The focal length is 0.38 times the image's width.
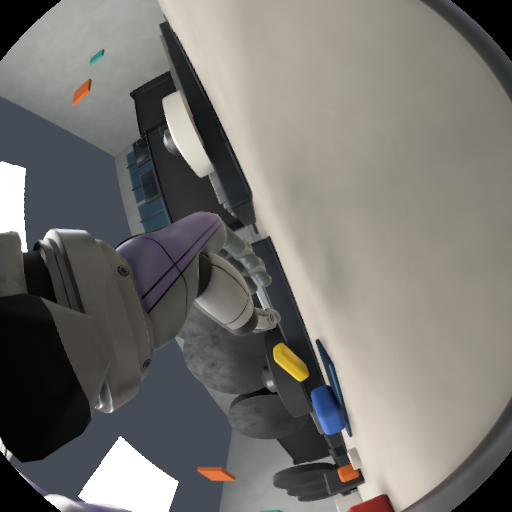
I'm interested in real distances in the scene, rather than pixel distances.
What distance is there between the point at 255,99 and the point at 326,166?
0.259 feet

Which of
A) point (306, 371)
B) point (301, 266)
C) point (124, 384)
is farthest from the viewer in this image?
point (306, 371)

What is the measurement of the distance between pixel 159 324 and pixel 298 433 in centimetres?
231.2

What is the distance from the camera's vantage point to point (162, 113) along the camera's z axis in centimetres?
124.2

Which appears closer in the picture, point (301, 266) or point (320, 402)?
point (301, 266)

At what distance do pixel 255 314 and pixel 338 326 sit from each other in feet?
0.231

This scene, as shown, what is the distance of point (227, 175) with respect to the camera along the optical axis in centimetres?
58.4

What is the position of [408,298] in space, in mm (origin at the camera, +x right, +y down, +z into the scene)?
(43, 12, 42)

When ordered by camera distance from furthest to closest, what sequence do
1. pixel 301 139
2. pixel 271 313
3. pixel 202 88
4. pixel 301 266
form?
pixel 202 88, pixel 301 266, pixel 271 313, pixel 301 139

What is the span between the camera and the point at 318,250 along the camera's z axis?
12.0 centimetres

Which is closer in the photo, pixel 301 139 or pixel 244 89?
pixel 301 139

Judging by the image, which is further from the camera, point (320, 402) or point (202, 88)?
point (202, 88)

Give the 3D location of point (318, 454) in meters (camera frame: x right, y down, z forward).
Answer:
(0.787, 2.500, 1.421)

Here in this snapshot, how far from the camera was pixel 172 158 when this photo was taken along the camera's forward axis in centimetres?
116.8

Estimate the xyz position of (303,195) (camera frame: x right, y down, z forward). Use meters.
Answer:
(0.027, -0.034, 0.103)

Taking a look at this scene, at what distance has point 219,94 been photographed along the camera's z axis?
0.227 metres

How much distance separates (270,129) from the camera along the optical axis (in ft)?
0.332

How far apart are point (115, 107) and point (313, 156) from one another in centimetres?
547.6

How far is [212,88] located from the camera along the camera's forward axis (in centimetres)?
27.0

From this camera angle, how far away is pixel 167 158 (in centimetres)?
116.9

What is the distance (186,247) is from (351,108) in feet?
0.254

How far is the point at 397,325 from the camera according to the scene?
5.0cm

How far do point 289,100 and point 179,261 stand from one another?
78mm
